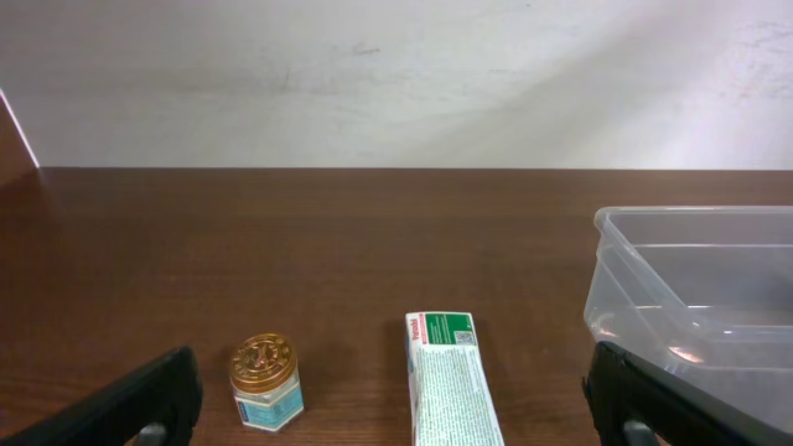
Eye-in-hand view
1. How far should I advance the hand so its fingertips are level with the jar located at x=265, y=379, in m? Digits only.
0.101
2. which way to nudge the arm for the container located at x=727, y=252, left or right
right
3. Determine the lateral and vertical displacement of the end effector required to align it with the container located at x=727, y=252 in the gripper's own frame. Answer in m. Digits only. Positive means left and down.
[-0.268, 0.090]
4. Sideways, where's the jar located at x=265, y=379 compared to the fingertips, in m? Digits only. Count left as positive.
0.077
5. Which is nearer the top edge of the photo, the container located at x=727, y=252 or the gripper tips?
the container located at x=727, y=252
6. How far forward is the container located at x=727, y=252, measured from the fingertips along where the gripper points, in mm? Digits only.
210
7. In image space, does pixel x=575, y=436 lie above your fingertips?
no
